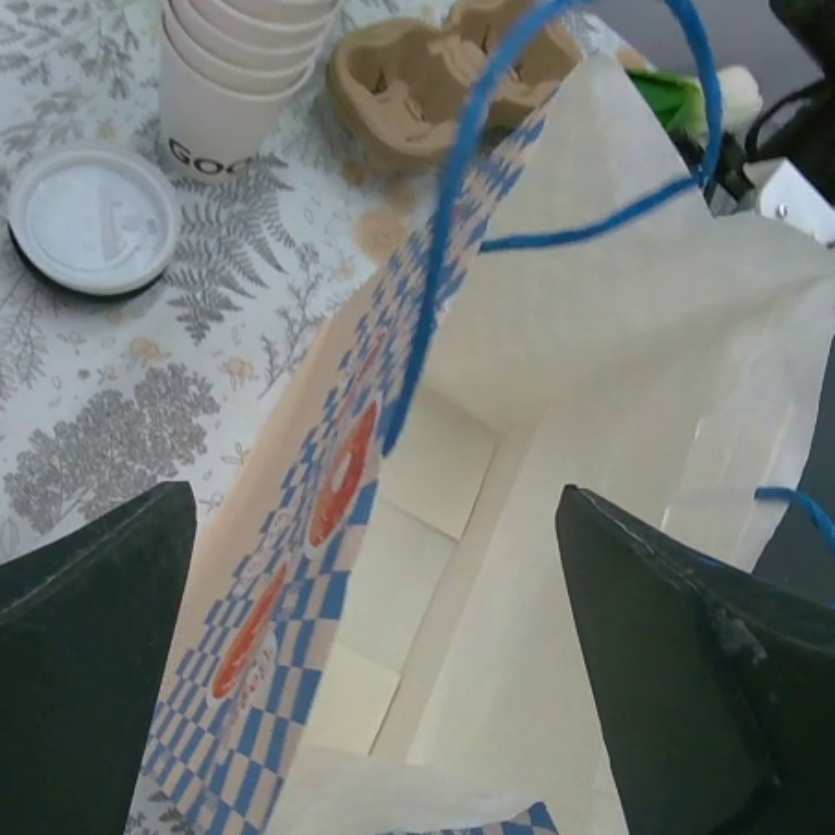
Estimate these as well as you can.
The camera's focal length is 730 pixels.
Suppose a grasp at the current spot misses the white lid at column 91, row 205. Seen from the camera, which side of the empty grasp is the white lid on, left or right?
left
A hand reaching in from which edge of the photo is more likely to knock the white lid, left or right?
left
